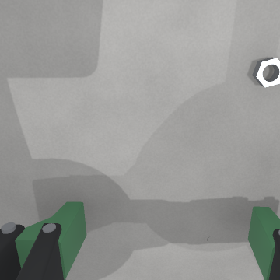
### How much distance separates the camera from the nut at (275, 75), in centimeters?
9.1 cm

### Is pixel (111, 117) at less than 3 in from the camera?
No

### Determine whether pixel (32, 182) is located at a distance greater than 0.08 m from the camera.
Yes

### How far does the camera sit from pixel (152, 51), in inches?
3.8 in

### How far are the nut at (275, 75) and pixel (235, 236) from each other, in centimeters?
8.0 cm

